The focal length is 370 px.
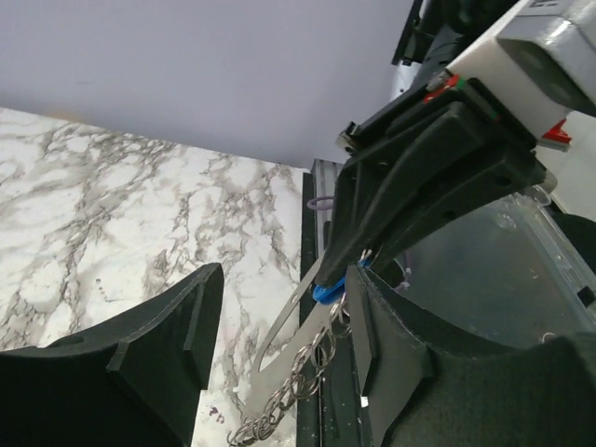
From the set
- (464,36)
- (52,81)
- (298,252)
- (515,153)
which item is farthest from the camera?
(52,81)

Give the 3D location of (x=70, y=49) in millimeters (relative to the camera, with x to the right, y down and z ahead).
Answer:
(-426, -329, 665)

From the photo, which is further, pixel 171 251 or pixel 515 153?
pixel 171 251

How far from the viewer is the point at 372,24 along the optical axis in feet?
2.073

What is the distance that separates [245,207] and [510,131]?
523 mm

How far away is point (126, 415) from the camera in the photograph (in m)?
0.071

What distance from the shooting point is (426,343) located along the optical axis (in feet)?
0.237

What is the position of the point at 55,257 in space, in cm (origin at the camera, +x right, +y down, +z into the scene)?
(-33.3, 4.0, 49.0)

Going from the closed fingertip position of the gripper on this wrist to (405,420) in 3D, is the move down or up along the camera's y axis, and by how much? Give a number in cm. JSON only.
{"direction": "down", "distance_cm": 2.1}

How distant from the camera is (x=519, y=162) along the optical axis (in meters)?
0.169

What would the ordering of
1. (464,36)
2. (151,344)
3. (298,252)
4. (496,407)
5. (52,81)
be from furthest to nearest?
(52,81) > (298,252) > (464,36) > (151,344) > (496,407)

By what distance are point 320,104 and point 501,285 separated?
1.583 ft

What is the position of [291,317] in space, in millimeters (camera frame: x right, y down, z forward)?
(-13, 124, 510)

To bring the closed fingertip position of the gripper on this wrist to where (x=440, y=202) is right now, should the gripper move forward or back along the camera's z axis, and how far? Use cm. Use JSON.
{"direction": "forward", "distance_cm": 4.1}

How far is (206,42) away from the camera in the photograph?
25.74 inches

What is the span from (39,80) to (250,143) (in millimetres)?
423

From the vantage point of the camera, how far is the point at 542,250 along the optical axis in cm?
77.0

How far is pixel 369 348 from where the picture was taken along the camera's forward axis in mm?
113

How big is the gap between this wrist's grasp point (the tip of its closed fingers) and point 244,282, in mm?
396

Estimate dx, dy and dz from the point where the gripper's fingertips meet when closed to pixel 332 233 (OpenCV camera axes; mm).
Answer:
(27, -16, 81)

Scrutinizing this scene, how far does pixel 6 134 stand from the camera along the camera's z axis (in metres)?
0.652

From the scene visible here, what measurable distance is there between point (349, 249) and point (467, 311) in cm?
47.2

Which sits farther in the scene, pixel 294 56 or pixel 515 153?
pixel 294 56

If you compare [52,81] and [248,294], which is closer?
[248,294]

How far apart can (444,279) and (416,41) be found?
15.12 inches

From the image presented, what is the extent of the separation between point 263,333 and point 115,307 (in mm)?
190

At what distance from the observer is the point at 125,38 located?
651mm
